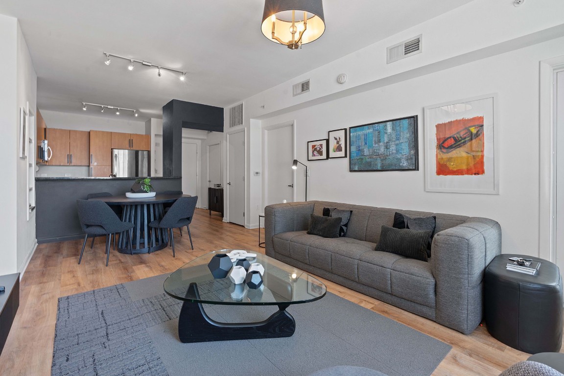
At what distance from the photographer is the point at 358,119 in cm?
385

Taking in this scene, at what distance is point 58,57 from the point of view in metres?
3.73

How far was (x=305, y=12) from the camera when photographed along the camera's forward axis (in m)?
2.07

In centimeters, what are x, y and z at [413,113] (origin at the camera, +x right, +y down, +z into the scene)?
(155, -88, 324)

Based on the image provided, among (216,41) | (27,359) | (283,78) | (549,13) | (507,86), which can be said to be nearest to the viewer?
(27,359)

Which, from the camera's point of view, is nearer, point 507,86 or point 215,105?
point 507,86

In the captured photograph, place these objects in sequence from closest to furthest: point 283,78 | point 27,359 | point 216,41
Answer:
1. point 27,359
2. point 216,41
3. point 283,78

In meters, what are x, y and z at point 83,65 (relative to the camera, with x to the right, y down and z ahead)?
(-2.90, -1.78, 4.03)

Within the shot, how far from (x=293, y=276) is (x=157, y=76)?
405 cm

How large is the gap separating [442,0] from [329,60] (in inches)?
60.7

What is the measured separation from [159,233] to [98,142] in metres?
4.15

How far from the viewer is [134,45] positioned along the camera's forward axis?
3.43 m

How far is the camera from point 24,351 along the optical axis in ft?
5.67

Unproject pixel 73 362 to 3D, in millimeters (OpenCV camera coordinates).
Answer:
(-1227, 1025, 1626)

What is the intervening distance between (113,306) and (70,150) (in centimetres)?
586

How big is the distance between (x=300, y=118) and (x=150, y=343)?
12.8ft

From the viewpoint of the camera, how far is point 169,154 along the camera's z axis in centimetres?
595

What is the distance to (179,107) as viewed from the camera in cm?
581

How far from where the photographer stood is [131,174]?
7.16 meters

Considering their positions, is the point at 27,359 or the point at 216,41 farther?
the point at 216,41

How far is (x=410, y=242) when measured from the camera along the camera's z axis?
249cm

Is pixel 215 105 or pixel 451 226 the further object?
pixel 215 105

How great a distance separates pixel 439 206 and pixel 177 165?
16.0 feet
